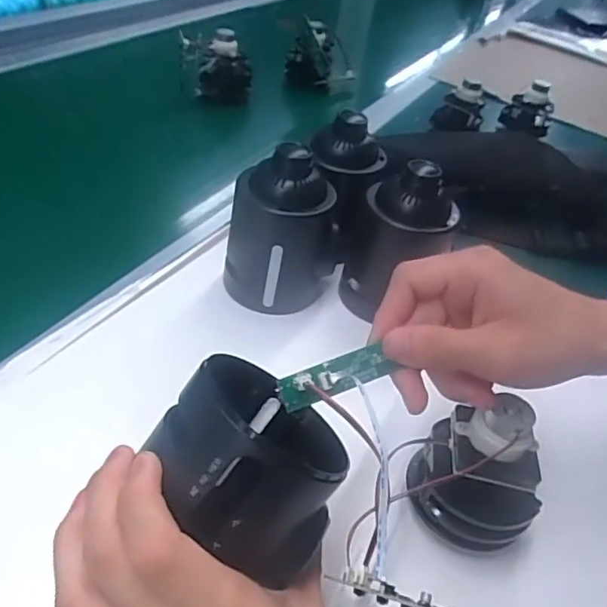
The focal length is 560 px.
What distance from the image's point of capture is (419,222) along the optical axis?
1.337ft

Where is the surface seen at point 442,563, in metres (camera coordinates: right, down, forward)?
(0.077, 0.144, 0.313)

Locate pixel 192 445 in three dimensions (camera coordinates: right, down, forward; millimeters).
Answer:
(-43, 54, 216)

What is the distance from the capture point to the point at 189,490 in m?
0.21

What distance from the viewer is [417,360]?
277 mm

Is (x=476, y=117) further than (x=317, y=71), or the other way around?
(x=317, y=71)

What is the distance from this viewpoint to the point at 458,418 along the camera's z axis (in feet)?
1.02

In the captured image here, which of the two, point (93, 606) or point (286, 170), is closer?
point (93, 606)

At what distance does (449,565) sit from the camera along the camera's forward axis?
312 mm

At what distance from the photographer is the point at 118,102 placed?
0.70 meters

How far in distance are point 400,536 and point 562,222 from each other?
0.45 m

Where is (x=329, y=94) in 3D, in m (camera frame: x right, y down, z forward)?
(0.040, -0.327, 0.878)

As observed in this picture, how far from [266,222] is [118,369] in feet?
0.47

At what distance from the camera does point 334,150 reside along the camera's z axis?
0.46m

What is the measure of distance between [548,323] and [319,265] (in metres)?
0.21

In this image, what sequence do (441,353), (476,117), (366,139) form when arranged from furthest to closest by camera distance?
(476,117)
(366,139)
(441,353)

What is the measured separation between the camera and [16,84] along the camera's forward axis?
0.70 meters

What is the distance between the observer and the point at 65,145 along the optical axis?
0.74m

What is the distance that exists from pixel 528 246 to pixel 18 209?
672mm

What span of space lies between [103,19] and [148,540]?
132.2cm

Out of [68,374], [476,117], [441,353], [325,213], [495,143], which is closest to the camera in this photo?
[441,353]

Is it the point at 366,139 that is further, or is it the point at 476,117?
the point at 476,117

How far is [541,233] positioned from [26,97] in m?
0.65
